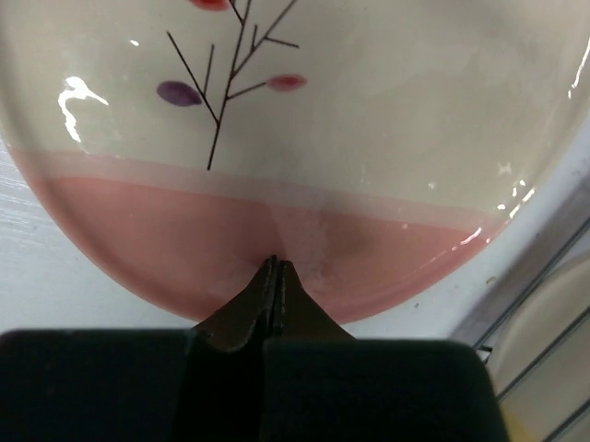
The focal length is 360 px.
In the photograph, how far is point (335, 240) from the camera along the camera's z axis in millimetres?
154

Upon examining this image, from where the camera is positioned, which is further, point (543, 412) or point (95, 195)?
point (543, 412)

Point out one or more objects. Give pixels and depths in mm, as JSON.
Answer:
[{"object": "cream-and-pink plate", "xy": [369, 138], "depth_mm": 135}]

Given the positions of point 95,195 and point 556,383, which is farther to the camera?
point 556,383

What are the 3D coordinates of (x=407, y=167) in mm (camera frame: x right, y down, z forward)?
(46, -23, 147)

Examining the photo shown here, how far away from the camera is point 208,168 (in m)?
0.122

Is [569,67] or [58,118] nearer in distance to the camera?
[58,118]

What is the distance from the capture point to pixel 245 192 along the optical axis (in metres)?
0.131

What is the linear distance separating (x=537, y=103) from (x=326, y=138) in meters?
0.095

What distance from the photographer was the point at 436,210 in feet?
0.532

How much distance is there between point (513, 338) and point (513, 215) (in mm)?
68

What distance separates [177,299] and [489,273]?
17.6 centimetres

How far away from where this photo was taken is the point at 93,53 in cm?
9.6

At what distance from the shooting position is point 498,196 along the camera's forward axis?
0.169 meters

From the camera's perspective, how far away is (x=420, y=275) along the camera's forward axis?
0.180 m

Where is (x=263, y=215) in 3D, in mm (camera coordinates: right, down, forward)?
(-12, -3, 138)

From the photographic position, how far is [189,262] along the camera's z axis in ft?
0.455

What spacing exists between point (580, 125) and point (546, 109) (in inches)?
1.32
